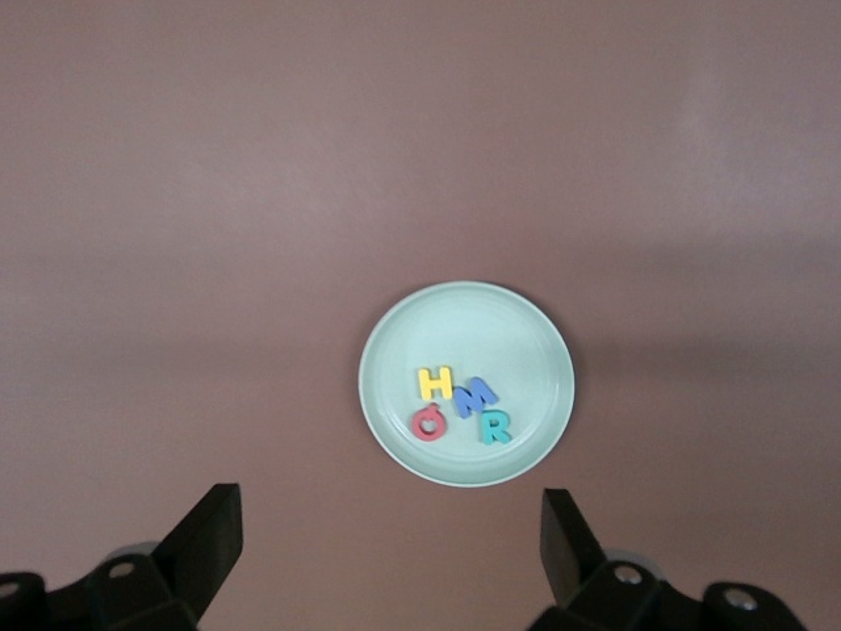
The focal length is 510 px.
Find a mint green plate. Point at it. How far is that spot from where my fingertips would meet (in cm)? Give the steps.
Where the fingertips would meet: at (392, 513), depth: about 16.4 cm
Mint green plate: at (480, 329), depth: about 48.3 cm
Forward = object depth - fingertip depth = 48.3 - 16.4 = 31.9 cm
Right of the fingertips: about 6.3 cm
Down from the fingertips: about -5.5 cm
Total distance = sqrt(forward^2 + right^2 + down^2) = sqrt(31.9^2 + 6.3^2 + (-5.5)^2) = 33.0 cm
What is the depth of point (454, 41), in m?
0.44
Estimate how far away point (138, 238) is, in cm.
50.4
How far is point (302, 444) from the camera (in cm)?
53.0
